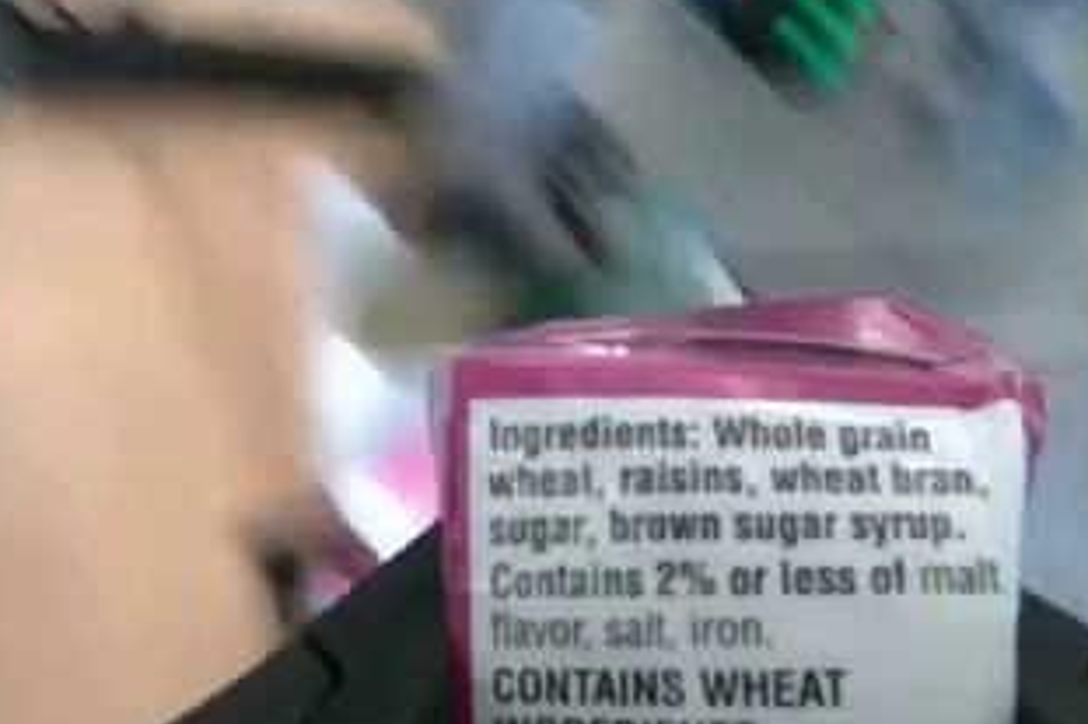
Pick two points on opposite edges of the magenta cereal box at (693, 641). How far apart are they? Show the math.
Actual size ≈ 3.6 cm
Opposite edges: (449, 641), (1016, 641)
Size in pixels = 1016 − 449 = 567 px
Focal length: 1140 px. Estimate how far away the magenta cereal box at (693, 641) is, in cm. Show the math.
Depth = focal length × actual size / size in pixels = 1140 × 3.6 / 567 = 7.2 cm
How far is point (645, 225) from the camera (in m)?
0.52
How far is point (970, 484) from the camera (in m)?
0.07
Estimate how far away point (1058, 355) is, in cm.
276.5
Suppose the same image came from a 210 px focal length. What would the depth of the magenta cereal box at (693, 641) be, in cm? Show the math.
Depth = focal length × actual size / size in pixels = 210 × 3.6 / 567 = 1.3 cm
